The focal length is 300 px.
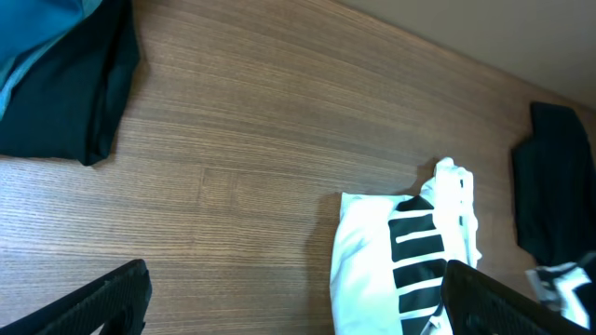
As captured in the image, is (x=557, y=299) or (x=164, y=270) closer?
(x=164, y=270)

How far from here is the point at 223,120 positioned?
351 mm

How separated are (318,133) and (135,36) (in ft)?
0.766

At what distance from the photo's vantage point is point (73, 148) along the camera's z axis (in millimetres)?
263

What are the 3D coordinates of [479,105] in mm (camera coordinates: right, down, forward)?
(330, -115, 549)

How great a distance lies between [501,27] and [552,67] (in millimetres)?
193

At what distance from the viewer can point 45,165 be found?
0.276m

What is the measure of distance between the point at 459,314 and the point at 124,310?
0.308ft

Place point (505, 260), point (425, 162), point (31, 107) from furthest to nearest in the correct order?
point (505, 260), point (425, 162), point (31, 107)

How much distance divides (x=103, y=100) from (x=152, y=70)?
0.071 meters

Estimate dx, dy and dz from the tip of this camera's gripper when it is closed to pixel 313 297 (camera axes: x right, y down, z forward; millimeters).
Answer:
(18, 119, 262)

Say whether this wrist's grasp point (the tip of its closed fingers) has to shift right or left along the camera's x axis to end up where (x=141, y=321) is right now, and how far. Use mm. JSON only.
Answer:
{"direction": "left", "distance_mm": 47}

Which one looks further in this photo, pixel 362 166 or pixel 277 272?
pixel 362 166

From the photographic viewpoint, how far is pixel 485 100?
56.0 centimetres

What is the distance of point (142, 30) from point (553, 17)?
0.576 m

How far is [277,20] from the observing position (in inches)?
15.96

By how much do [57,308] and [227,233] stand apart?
0.272 meters

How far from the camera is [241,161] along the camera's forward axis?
1.155 feet

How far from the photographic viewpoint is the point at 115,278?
78mm

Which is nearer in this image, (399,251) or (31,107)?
(31,107)

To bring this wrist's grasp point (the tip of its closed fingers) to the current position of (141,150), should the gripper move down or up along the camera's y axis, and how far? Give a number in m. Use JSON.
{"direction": "up", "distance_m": 0.053}

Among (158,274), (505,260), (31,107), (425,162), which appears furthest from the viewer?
(505,260)

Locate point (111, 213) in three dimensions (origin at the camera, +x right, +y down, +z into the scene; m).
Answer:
(-0.181, 0.044, 0.290)

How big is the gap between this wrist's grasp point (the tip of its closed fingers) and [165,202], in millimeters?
256

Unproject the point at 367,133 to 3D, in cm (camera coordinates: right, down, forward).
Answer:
(9.8, -5.0, 43.3)

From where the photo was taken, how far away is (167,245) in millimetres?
305

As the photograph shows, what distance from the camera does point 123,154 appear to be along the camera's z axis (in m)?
0.304
